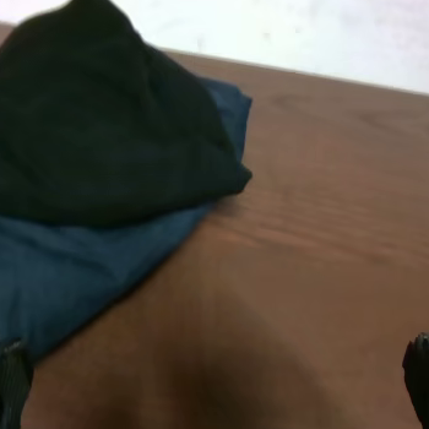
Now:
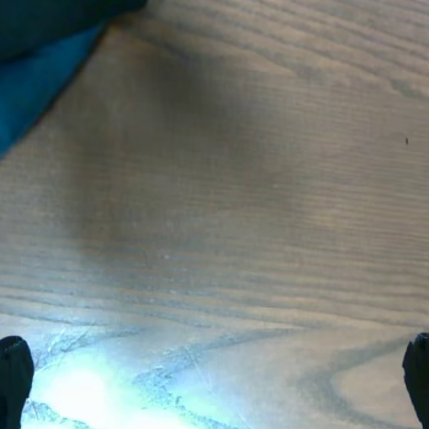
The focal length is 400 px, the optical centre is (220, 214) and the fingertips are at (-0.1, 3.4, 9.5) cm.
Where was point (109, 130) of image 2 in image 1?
[201, 295]
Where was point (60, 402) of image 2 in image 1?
out of view
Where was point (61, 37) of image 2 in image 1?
[178, 209]
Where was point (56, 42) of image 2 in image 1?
[172, 213]
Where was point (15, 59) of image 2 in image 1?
[141, 221]
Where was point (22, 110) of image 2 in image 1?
[139, 260]
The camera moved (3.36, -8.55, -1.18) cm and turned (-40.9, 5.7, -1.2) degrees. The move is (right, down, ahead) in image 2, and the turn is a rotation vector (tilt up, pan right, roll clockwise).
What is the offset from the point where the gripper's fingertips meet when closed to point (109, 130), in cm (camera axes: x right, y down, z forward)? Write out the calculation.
In image 1: (201, 295)
Lens distortion: small
Without the rotation = (201, 295) rotated by (40.9, -5.7, 1.2) degrees = (155, -14)
Shift in y = -14 - 130 = -144 px
Pixels from centre = -14 - 214 = -228 px
Depth = (focal length * move down - pixels from centre * move ahead) / shift = (400 * (-8.55) - (-228) * (-1.18)) / (-144) = (-3420 - 269.04) / (-144) = -3689.04 / (-144) = 25.6 cm
Right of the camera = (x - centre x) * depth / focal length = (109 - 220) * 25.6 / 400 = -7.1 cm
Down from the camera = (y - centre y) * depth / focal length = (130 - 214) * 25.6 / 400 = -5.4 cm
From the fingertips = (right, down, depth) - fingertips = (-7.1, -5.4, 25.6) - (-0.1, 3.4, 9.5) = (-7.0, -8.8, 16.1) cm
Would the fingertips close on that exact spot? no
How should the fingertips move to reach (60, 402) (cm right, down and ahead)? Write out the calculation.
In image 1: out of view, so can't triangulate
Estimated depth ~ 23.8 cm
Right of the camera = (x - centre x) * depth / focal length = (60 - 220) * 23.8 / 400 = -9.5 cm
Down from the camera = (y - centre y) * depth / focal length = (402 - 214) * 23.8 / 400 = 11.2 cm
From the fingertips = (right, down, depth) - fingertips = (-9.5, 11.2, 23.8) - (-0.1, 3.4, 9.5) = (-9.4, 7.8, 14.3) cm
Would the fingertips close on that exact spot? no
